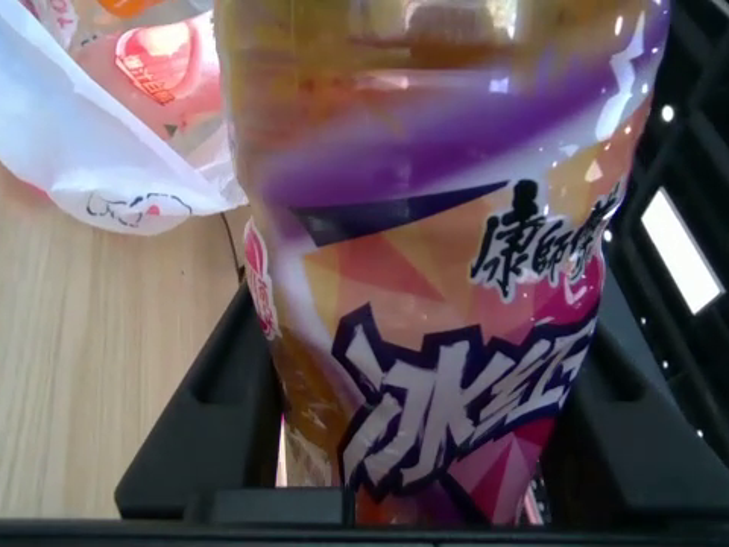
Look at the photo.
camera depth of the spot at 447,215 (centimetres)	6.2
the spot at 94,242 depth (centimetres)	27.6
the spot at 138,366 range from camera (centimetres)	28.1
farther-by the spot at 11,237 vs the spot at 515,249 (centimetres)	15.3
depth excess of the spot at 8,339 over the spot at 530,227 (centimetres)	13.7
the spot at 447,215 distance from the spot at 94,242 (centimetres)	26.6
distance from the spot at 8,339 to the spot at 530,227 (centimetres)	21.5
